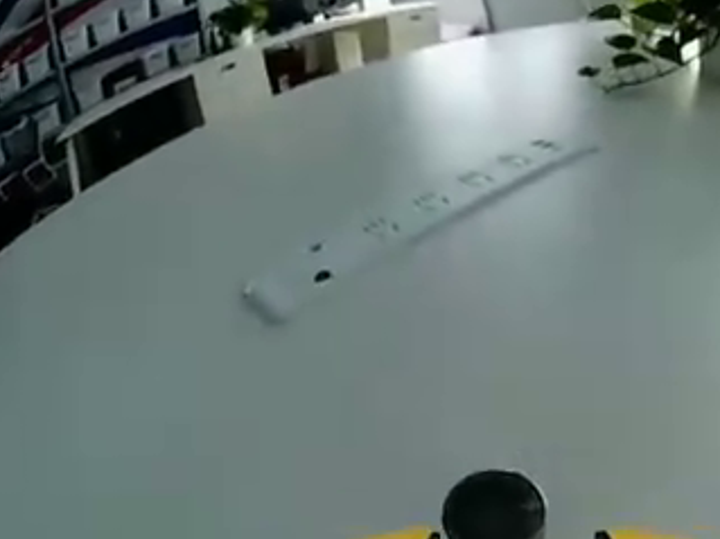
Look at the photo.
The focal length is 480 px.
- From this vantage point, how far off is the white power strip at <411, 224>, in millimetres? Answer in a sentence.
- The camera is separated from the white power strip at <411, 224> by 305 mm.
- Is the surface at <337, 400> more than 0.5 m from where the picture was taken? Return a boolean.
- false
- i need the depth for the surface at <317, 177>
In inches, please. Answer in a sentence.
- The surface at <317, 177> lies at roughly 16 in from the camera.
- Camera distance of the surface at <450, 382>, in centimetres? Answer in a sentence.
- The distance from the camera to the surface at <450, 382> is 19 cm.
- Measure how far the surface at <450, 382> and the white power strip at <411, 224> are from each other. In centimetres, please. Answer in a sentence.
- Taking depth into account, the surface at <450, 382> and the white power strip at <411, 224> are 14 cm apart.
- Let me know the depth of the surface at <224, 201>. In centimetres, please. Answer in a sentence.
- Looking through the camera, the surface at <224, 201> is about 42 cm away.
